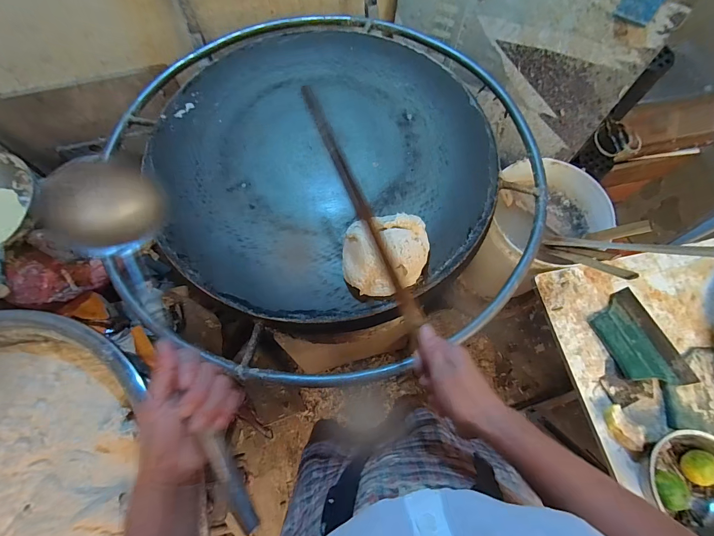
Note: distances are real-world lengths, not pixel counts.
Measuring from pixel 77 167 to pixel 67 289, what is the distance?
1.814 ft

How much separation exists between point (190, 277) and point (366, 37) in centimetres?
63.2

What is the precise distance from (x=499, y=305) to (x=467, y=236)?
123 mm

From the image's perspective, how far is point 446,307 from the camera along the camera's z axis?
1143 mm

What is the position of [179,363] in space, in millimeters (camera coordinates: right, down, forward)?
(-171, 92, 323)

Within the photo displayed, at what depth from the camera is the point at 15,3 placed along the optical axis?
715 millimetres

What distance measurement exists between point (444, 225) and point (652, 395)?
513mm

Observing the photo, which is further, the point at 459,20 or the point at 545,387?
the point at 545,387

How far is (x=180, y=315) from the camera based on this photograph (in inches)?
28.10

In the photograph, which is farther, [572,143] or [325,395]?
[325,395]

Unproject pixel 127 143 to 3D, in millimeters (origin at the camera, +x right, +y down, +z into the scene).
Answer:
(-463, -252, 678)

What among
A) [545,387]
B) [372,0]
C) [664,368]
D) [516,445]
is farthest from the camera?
[545,387]

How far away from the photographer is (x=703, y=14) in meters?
1.151

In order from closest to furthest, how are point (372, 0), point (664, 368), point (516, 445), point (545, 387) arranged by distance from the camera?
point (516, 445) < point (664, 368) < point (372, 0) < point (545, 387)

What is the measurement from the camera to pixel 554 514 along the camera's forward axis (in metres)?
0.230

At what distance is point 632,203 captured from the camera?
1.507 m

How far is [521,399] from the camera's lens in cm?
123.7

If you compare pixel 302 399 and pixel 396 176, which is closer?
pixel 396 176

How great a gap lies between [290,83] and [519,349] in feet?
3.981

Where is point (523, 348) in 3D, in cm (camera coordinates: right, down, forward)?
(65.3, 31.6, 131.6)

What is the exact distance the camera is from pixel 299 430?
1236mm

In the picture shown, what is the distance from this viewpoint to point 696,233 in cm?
108.8

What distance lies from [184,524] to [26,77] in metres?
1.159
